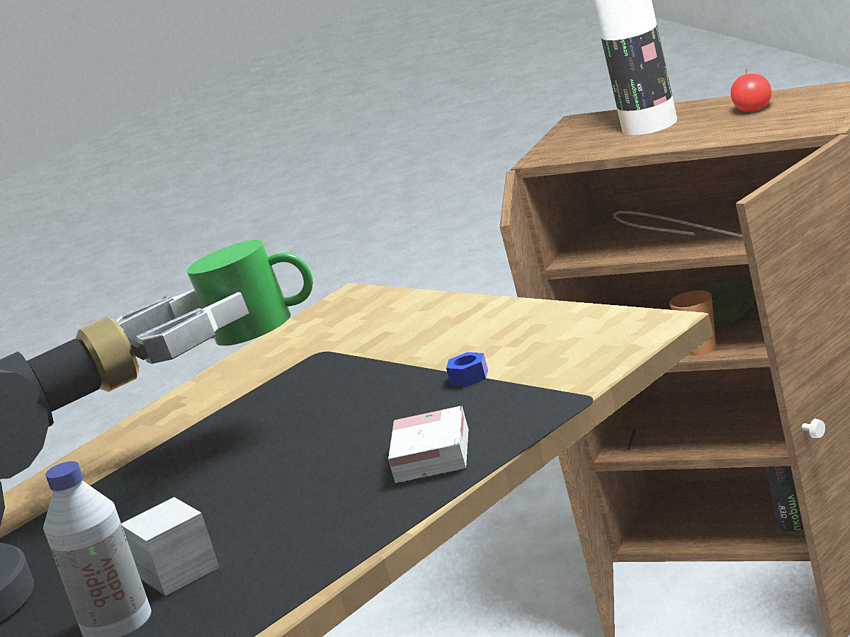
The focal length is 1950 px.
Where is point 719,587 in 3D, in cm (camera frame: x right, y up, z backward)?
(47.0, -43.1, -312.0)

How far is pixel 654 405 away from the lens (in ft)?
11.01

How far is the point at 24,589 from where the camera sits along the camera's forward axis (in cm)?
183.0

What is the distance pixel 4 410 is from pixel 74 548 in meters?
0.26

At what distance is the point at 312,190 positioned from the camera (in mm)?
5788

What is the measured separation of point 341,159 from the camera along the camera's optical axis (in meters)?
6.02

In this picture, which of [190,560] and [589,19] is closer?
[190,560]

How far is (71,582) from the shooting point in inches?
67.26

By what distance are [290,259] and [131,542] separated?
37.7 cm

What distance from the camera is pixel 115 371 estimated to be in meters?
1.97

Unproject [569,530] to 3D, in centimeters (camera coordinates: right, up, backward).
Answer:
(25.3, -37.2, -342.6)

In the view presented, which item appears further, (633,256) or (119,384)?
(633,256)

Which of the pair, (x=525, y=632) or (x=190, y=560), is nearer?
(x=190, y=560)

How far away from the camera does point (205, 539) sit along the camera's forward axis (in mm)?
1788

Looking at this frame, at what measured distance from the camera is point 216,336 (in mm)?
2034

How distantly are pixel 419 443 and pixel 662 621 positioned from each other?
51.34 inches

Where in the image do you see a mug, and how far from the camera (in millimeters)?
[253,285], 2006 millimeters

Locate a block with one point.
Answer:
(170, 546)

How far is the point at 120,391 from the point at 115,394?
0.02m
